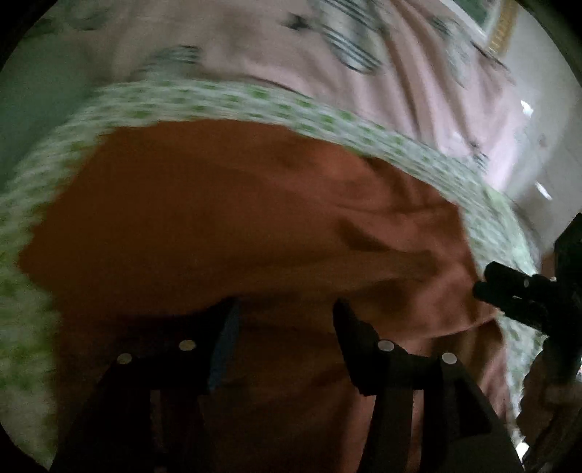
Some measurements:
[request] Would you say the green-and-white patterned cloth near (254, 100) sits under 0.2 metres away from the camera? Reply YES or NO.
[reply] NO
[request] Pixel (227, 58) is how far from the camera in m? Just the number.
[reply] 0.269
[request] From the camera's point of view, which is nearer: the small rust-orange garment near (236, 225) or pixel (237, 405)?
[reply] pixel (237, 405)
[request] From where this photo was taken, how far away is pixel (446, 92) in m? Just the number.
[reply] 0.314
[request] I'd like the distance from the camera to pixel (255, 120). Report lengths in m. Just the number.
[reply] 0.283
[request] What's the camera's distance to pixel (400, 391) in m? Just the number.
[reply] 0.054
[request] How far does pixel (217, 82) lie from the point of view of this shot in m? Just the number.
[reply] 0.296
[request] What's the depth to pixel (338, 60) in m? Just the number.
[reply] 0.280
